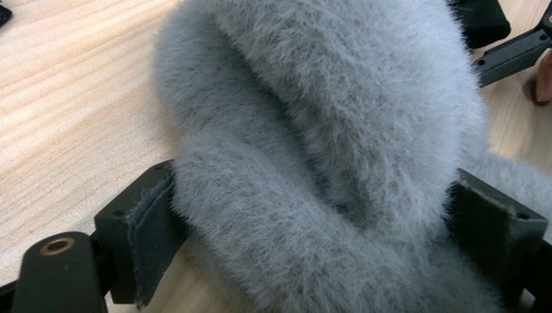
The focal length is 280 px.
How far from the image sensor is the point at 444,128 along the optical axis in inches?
2.88

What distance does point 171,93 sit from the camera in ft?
0.290

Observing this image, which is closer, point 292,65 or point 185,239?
point 292,65

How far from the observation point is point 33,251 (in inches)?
2.19

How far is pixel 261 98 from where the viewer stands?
0.080m

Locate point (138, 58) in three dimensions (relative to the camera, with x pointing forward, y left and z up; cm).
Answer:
(12.5, 6.1, 4.4)

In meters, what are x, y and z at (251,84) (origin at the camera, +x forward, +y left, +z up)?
(0.081, 0.007, 0.021)

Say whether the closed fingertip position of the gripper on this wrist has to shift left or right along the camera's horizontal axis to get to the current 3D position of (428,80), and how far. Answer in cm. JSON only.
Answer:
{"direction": "right", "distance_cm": 2.9}

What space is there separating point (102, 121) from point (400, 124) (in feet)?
0.346

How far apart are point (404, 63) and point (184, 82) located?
62mm

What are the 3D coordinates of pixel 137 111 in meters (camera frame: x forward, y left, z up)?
(0.114, 0.056, 0.018)

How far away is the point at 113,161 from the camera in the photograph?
4.07 inches

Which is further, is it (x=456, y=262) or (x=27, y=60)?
(x=27, y=60)

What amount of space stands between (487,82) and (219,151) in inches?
6.44

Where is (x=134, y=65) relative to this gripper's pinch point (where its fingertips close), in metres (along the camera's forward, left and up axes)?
(0.009, 0.071, 0.047)

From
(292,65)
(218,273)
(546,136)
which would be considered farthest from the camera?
(546,136)

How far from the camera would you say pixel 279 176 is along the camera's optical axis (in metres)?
0.071

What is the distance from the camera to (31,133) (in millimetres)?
100

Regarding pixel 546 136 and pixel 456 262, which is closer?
pixel 456 262

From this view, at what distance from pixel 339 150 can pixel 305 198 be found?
0.014 meters

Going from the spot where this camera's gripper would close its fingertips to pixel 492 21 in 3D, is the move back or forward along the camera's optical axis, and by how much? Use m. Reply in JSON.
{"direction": "forward", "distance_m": 0.059}

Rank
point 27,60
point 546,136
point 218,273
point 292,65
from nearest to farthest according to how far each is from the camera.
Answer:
point 292,65, point 218,273, point 27,60, point 546,136

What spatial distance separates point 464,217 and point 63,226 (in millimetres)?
118

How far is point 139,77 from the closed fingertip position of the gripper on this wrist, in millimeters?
80

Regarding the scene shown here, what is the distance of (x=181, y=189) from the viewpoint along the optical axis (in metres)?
0.076

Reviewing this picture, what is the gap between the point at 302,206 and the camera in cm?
6.7

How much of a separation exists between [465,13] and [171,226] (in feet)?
0.678
